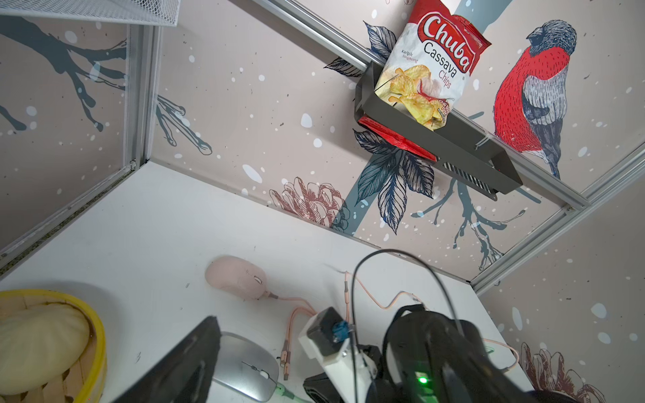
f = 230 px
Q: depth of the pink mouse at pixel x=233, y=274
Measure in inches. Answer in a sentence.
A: The pink mouse at pixel x=233, y=274 sits 15.9 in from the camera.
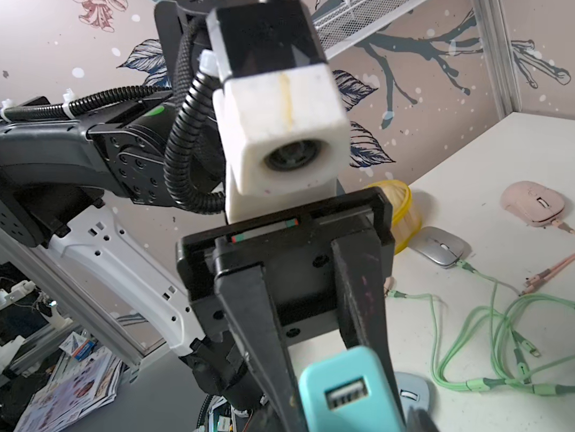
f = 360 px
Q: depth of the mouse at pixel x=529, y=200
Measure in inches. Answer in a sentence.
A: The mouse at pixel x=529, y=200 sits 21.7 in from the camera.
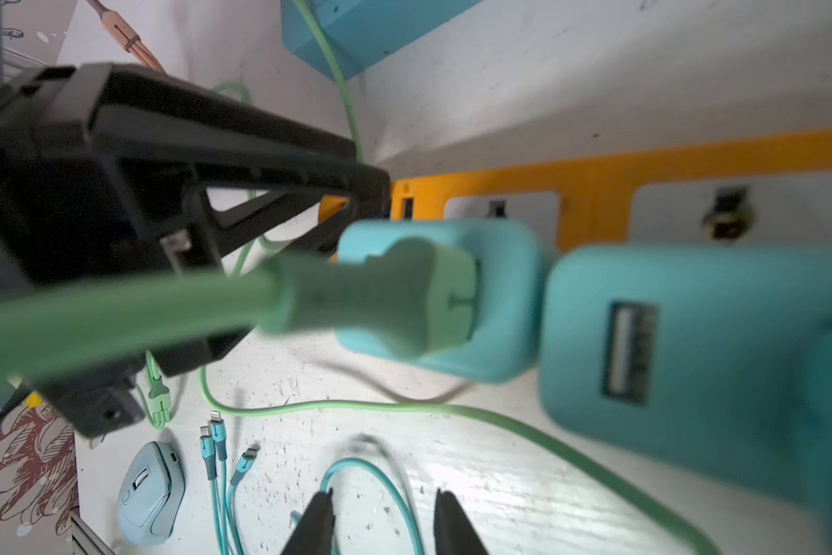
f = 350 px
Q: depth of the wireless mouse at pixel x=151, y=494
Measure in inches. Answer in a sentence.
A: The wireless mouse at pixel x=151, y=494 sits 11.9 in from the camera.
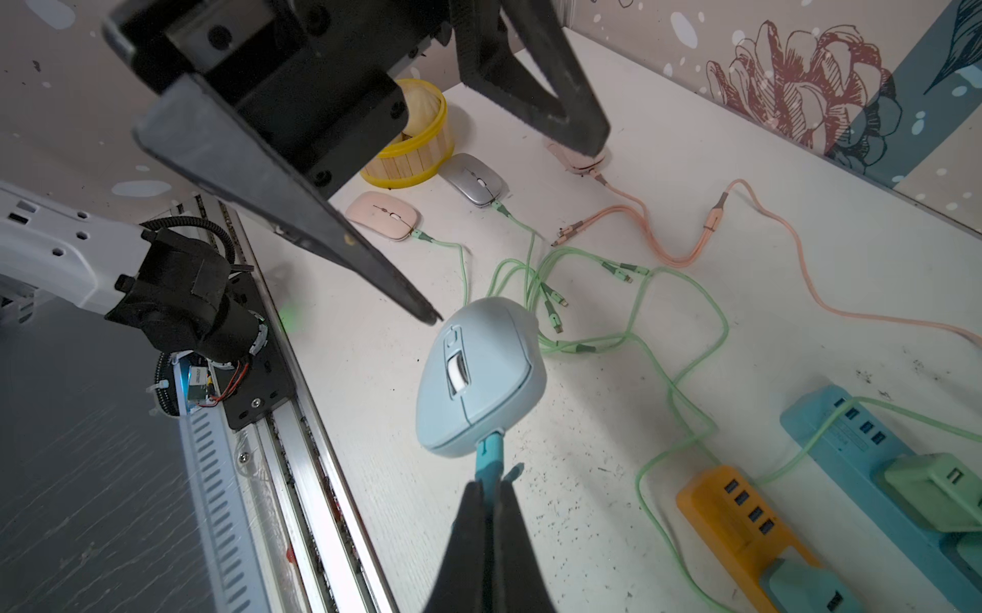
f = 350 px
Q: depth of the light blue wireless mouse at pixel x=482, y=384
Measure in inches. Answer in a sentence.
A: The light blue wireless mouse at pixel x=482, y=384 sits 4.9 in from the camera.
